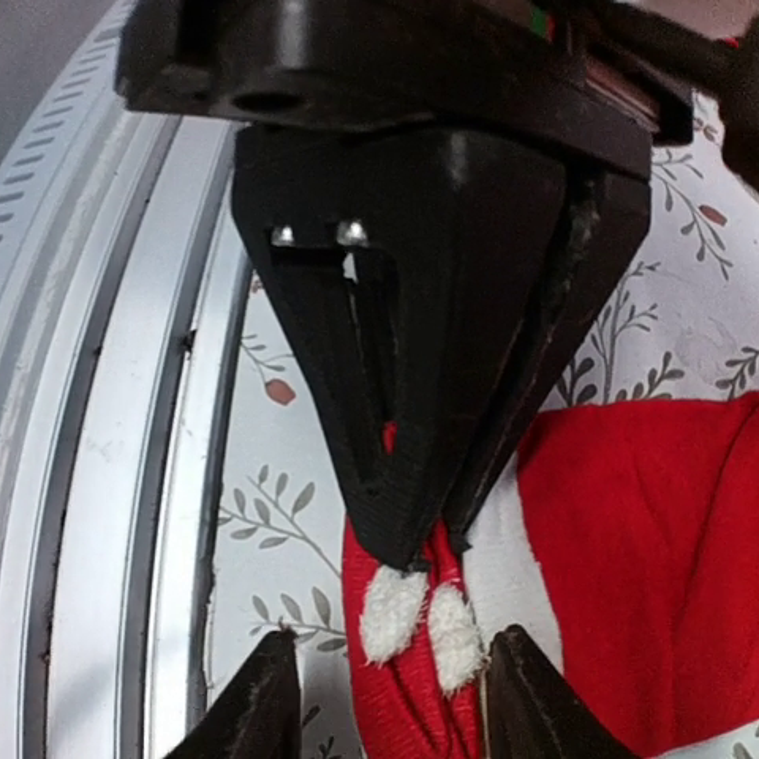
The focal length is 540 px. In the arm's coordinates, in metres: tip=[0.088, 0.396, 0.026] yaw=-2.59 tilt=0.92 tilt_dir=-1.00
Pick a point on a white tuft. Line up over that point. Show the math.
White tuft: pixel (396, 593)
Where the gripper would land: (394, 651)
Gap right in the image ≈ 0.001 m
Gap up in the image ≈ 0.011 m
Image right, in the arm's axes = (cos(yaw), sin(yaw)) = (cos(-2.59), sin(-2.59)) = (-0.852, -0.524)
Image up, in the arm's axes = (-sin(yaw), cos(yaw)) = (0.524, -0.852)
Move = gap right × image right + gap up × image up = 0.001 × (-0.852, -0.524) + 0.011 × (0.524, -0.852) = (0.005, -0.010) m
Goal = tip + move = (0.088, 0.396) + (0.005, -0.010) = (0.093, 0.386) m
Length of the move = √(0.005² + (-0.010)²) = 0.011 m
Lined up before the move (within 0.02 m)? 0.011 < 0.02, so yes
